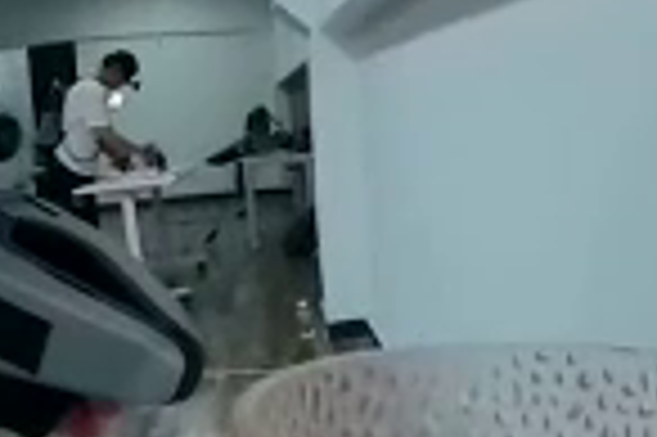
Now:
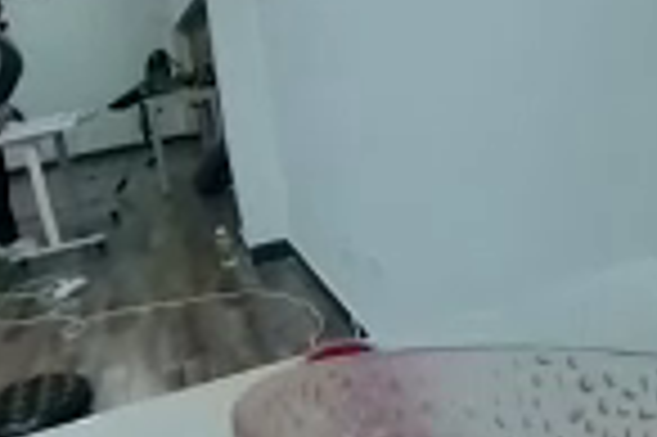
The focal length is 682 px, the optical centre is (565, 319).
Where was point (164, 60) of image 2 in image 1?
[263, 117]
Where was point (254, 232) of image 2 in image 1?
[335, 308]
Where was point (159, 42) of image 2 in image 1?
[261, 99]
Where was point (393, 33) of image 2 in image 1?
[488, 166]
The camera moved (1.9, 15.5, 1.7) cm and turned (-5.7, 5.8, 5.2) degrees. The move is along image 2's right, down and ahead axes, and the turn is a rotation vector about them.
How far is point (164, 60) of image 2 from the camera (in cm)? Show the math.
Same point in image 1: (263, 117)
Lens distortion: too large to triangulate
Depth: about 437.0 cm
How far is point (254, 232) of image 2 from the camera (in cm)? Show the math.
Same point in image 1: (335, 308)
Lens distortion: too large to triangulate
Depth: about 318.7 cm
